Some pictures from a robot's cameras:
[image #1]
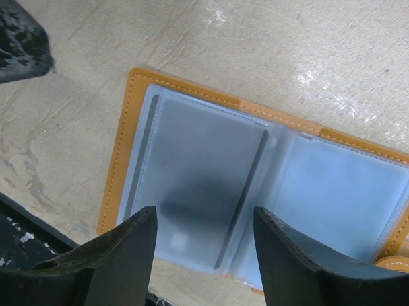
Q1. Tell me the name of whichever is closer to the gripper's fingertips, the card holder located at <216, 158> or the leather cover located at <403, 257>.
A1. card holder

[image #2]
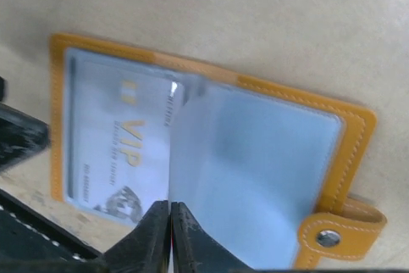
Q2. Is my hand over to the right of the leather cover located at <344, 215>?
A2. no

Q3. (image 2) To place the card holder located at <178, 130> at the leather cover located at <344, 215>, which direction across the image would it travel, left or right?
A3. right

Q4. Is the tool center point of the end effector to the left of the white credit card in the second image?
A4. no

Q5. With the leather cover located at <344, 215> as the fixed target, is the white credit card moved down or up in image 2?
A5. down

